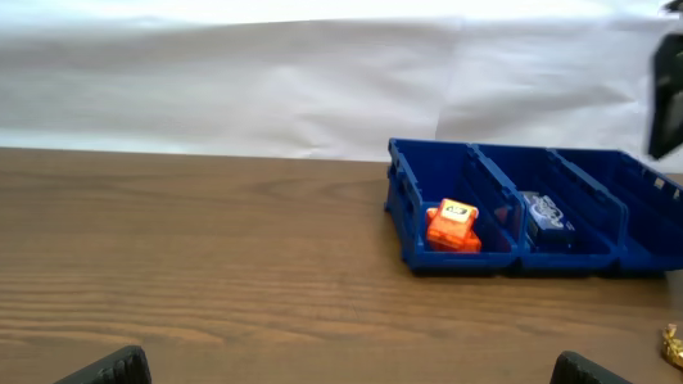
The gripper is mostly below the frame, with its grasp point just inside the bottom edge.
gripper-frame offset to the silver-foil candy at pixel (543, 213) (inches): right: 7 / down: 4 / forward: 13
